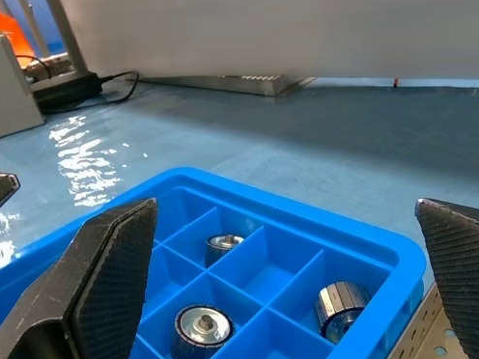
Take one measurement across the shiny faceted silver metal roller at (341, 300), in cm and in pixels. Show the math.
Physical size ≈ 3.0 cm
Endpoints: (320, 329), (354, 283)
Apparent size = √((354 − 320)² + (329 − 283)²) = 57 px
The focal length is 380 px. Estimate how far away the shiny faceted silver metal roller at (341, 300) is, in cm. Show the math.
Distance = focal length × physical size ÷ apparent size = 380 × 3.0 ÷ 57 = 20.0 cm
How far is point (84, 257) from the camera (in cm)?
6.8
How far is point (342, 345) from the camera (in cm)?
15.6
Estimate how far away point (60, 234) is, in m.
0.26
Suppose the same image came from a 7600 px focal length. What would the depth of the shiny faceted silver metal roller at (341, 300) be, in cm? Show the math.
Distance = focal length × physical size ÷ apparent size = 7600 × 3.0 ÷ 57 = 400.0 cm
